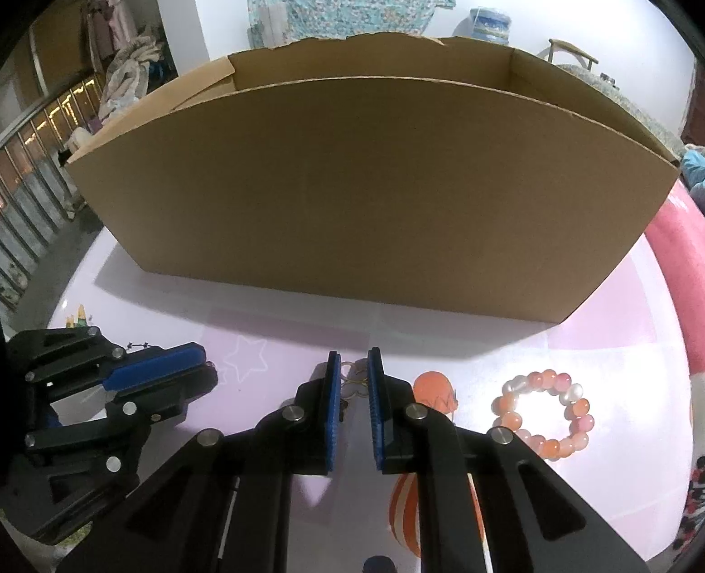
### Which has the lower depth value, the surface at (538, 186) or the surface at (470, 258)? Answer in JSON.
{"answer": "surface at (538, 186)"}

### How distant is the surface at (541, 297) from the surface at (257, 111)? Use mm. Answer in JSON.
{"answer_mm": 130}

### Find the real distance, not the image one, between the surface at (456, 153) and the surface at (538, 186). Use mm. Answer in JSON.
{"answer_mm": 27}

### Which object has the greater depth, the surface at (275, 221) or the surface at (257, 111)? Answer in JSON.
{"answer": "surface at (275, 221)"}

### Is the surface at (456, 153) further back in the scene than the surface at (541, 297)? Answer in JSON.
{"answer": false}

### How far does the camera sit from the surface at (415, 384)? Use mm. Answer in JSON.
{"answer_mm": 117}

